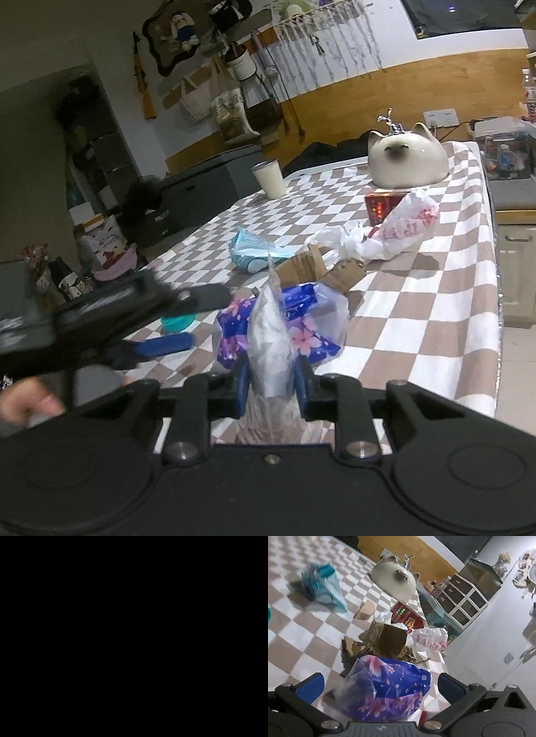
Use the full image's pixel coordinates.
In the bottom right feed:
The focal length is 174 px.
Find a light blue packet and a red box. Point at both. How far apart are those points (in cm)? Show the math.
Light blue packet: pixel (323, 585), depth ≈ 24.5 cm
Red box: pixel (406, 618), depth ≈ 40.5 cm
Gap across the image ≈ 15.2 cm
Depth gap = 40.5 − 24.5 = 16.0 cm
Straight-line distance = √(gap across the image² + depth gap²) = √(15.2² + 16.0²) = 22.1 cm
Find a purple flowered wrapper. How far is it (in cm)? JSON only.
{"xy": [386, 692], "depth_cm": 16.1}
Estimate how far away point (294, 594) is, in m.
0.257
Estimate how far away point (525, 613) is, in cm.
77.3
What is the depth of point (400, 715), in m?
0.174
